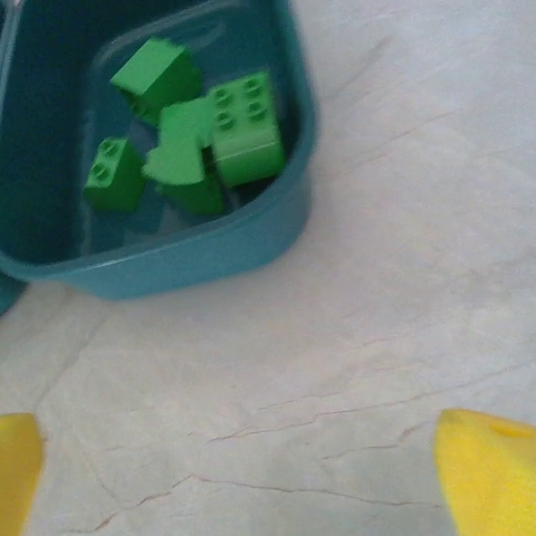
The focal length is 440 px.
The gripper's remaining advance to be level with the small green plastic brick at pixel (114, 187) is 17 cm.
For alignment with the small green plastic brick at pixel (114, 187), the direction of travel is left.
